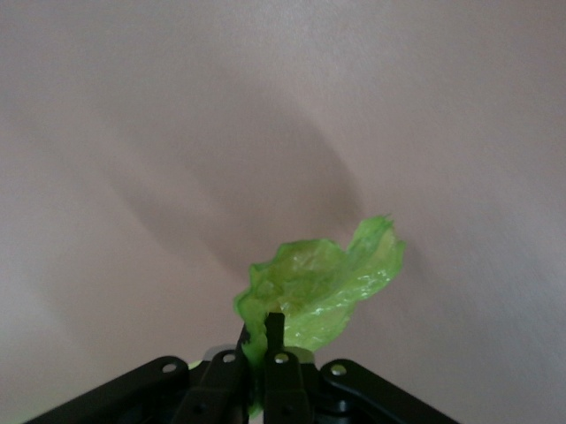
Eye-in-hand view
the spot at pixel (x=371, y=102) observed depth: 21.5 cm.
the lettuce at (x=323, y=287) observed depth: 15.8 cm.
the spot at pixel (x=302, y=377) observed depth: 10.8 cm.
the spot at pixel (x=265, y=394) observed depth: 9.2 cm.
